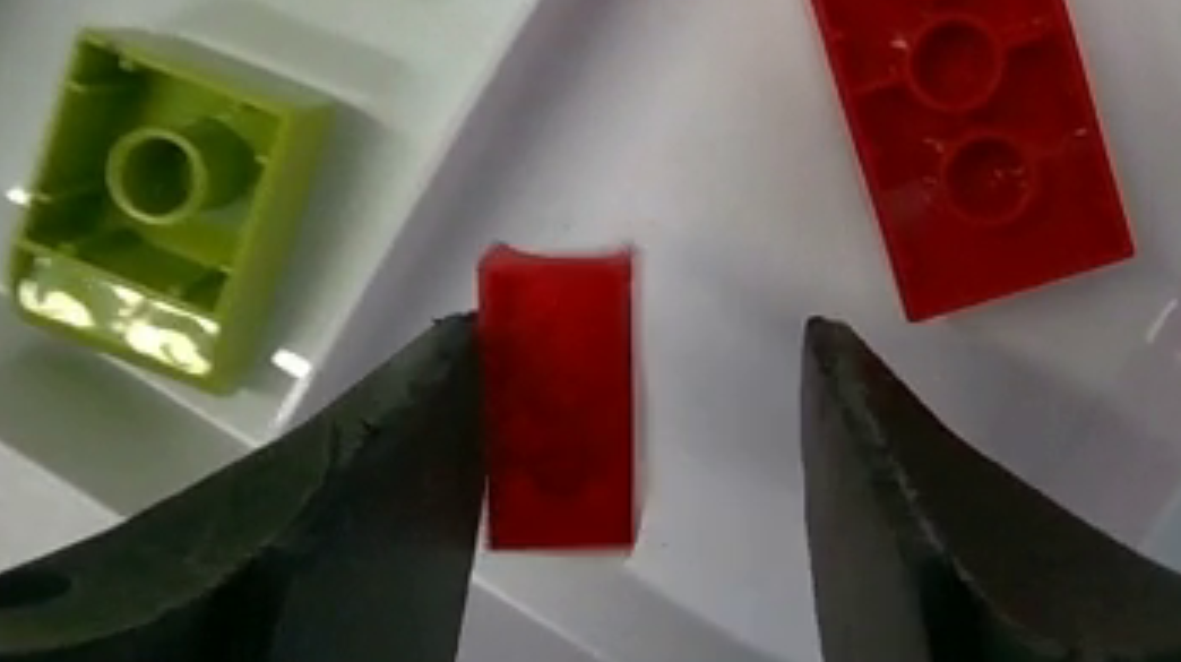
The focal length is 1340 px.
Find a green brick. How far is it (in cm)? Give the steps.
Location: (154, 249)
Opposite edges: (37, 163), (289, 245)
Apparent size = √((289 - 37)² + (245 - 163)²) = 265 px
Actual size ≈ 3.5 cm
Distance from the camera = focal length × actual size / apparent size = 1340 × 3.5 / 265 = 17.7 cm
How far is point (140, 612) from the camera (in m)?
0.069
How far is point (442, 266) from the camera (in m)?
0.202
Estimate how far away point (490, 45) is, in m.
0.198
